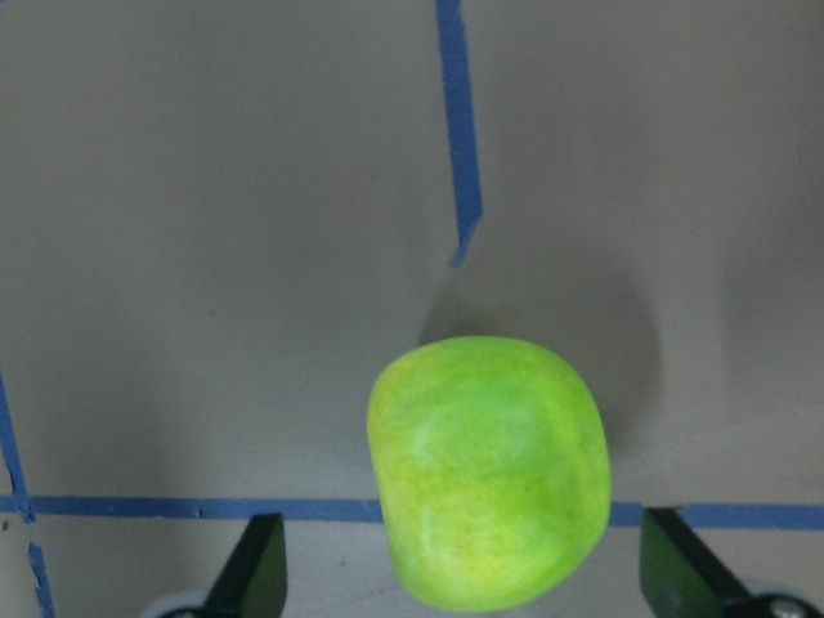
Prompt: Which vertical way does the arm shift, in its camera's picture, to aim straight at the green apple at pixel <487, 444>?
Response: up

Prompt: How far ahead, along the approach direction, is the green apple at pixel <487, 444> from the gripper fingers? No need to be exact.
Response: roughly 3 centimeters

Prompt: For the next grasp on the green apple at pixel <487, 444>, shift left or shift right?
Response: right

